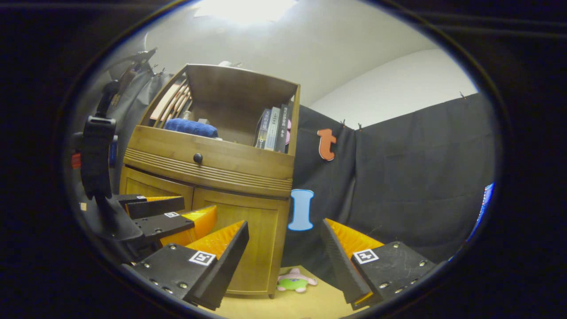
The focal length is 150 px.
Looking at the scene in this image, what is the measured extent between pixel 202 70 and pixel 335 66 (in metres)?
2.21

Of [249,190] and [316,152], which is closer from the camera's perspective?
[249,190]

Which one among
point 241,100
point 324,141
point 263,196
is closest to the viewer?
point 263,196

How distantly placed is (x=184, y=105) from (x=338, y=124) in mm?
1222

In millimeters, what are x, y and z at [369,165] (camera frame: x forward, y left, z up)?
(944, -652, -25)

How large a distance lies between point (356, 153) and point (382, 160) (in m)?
0.28

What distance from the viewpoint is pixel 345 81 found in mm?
2025

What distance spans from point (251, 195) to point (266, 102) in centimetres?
60.6

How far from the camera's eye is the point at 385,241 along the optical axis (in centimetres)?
59.5

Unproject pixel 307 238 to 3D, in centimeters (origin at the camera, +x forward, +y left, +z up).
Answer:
(83.1, -16.3, -58.1)

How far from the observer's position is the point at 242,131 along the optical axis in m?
0.77

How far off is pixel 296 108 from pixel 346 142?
2.559 feet

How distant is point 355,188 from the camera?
995 mm

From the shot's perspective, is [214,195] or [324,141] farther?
[324,141]

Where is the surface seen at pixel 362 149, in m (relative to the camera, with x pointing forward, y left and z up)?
(1.058, -0.662, 0.129)

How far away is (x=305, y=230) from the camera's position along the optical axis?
837 millimetres

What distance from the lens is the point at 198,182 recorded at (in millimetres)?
315

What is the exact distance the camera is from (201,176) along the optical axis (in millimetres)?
323

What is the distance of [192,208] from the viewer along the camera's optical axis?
29.6 centimetres

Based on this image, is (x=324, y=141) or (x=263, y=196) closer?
(x=263, y=196)

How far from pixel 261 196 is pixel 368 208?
2.748 ft

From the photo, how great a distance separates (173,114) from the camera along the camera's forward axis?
50.5 cm

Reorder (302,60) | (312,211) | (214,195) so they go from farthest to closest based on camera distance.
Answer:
(302,60), (312,211), (214,195)
